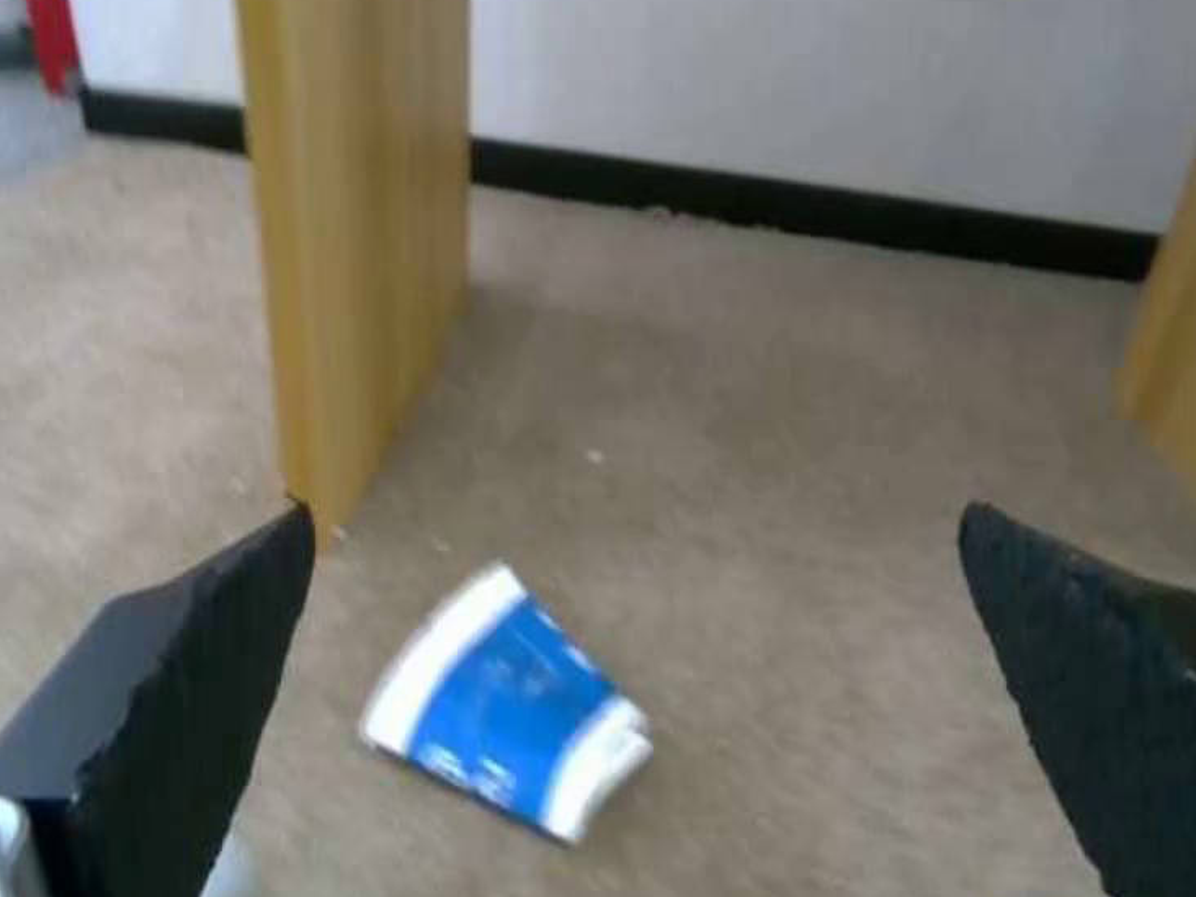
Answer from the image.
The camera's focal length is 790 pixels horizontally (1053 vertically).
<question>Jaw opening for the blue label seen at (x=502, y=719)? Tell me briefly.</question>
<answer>Roughly 7 cm.</answer>
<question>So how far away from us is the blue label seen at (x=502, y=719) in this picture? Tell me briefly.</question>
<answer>About 41 cm.</answer>
